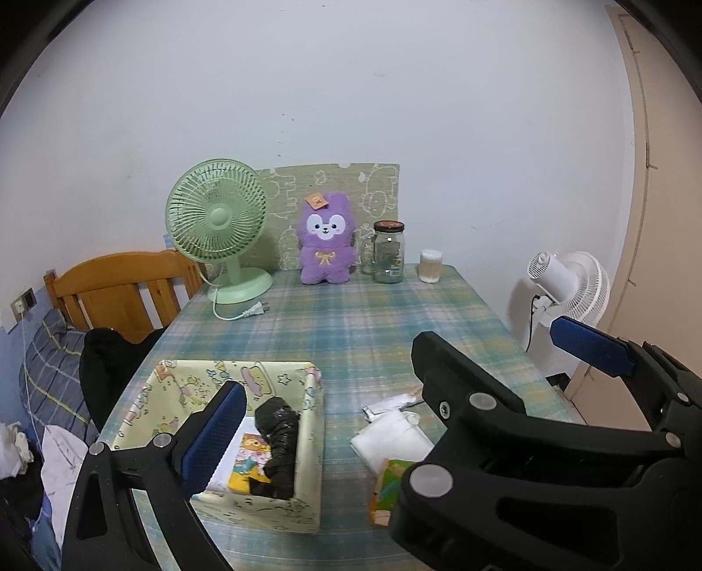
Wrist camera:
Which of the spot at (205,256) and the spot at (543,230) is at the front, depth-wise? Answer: The spot at (205,256).
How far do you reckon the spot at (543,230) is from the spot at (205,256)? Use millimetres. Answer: Around 984 mm.
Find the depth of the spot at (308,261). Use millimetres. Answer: Around 628 mm.
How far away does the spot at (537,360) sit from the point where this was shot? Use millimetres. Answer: Around 1052 mm.
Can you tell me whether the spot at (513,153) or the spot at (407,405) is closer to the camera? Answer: The spot at (407,405).
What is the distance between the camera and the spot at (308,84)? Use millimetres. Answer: Around 489 mm.
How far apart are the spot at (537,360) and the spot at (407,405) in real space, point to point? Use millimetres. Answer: Around 1093 mm.
